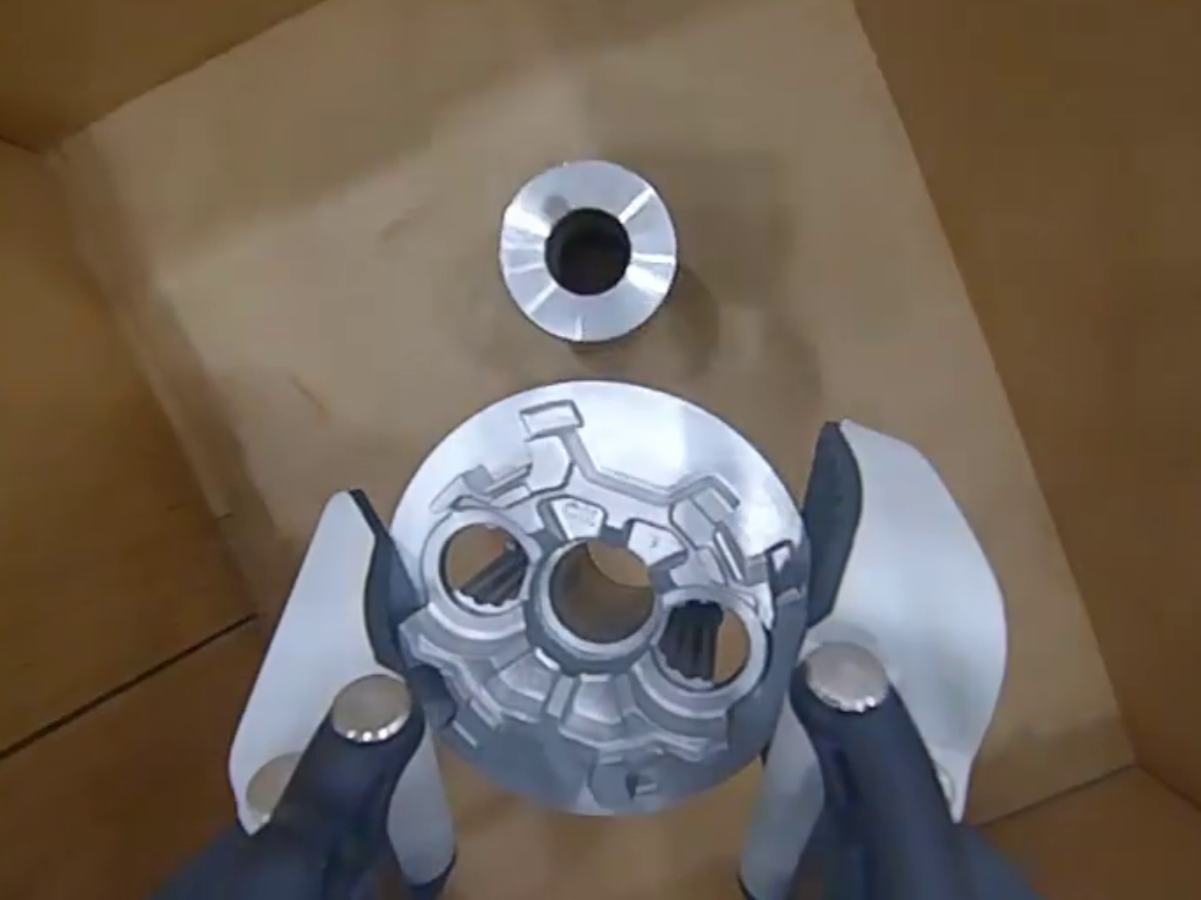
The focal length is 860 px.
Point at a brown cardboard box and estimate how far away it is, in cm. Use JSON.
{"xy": [66, 0], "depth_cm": 18.4}
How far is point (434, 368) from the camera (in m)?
0.242
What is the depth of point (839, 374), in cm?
23.9
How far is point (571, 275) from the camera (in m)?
0.199
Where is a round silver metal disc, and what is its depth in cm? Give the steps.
Position in the image: (590, 252)
Edges: (588, 161), (588, 342)
Size in pixels = 342 − 161 = 181 px
Real size ≈ 3.9 cm
Distance from the camera = focal length × real size ÷ size in pixels = 860 × 3.9 ÷ 181 = 18.5 cm
